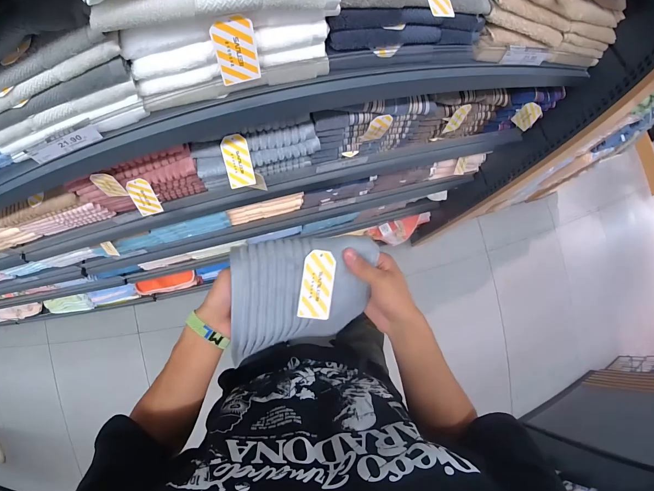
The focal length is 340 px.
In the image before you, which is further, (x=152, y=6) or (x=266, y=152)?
(x=266, y=152)

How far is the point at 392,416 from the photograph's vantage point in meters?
0.332

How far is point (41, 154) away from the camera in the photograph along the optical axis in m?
0.277

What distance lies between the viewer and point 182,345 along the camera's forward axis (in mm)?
388

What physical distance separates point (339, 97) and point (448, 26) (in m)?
0.181

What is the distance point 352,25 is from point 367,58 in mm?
53

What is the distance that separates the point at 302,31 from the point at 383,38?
0.098 metres

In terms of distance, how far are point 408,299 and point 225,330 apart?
0.236 metres

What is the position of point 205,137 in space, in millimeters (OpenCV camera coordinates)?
(-169, -154, 438)

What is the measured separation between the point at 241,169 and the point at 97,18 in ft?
1.055

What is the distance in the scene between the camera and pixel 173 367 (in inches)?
14.84

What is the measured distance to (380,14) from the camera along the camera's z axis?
0.288 m

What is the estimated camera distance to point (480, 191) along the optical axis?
0.966m

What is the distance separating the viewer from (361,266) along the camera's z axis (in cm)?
42.5

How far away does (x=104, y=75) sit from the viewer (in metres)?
0.233

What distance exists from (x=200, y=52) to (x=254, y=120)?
0.183 metres

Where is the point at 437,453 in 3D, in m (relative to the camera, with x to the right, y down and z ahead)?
(0.108, 0.183, 0.249)

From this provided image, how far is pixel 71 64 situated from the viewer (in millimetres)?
203

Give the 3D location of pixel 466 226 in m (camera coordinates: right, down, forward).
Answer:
(0.686, -0.083, 1.551)
